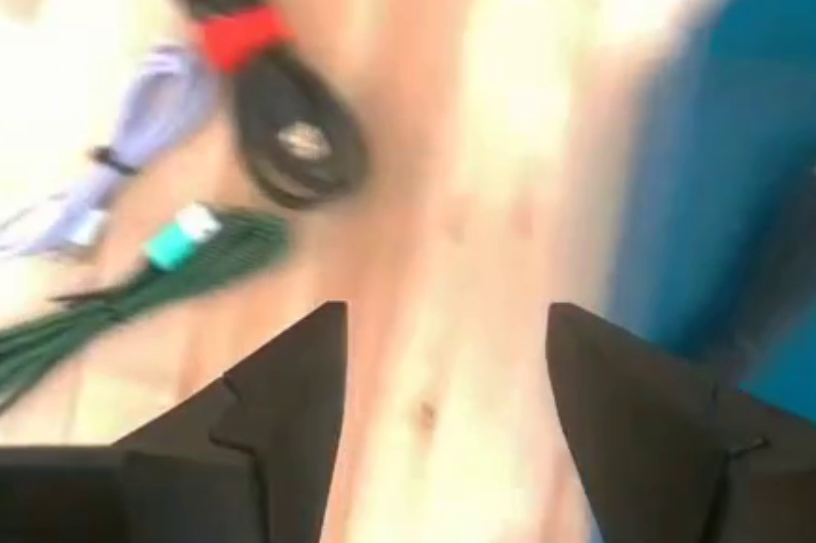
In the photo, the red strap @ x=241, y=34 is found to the left of the gripper.
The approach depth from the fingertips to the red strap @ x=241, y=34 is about 12.8 cm.
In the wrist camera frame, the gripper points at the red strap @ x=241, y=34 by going up.
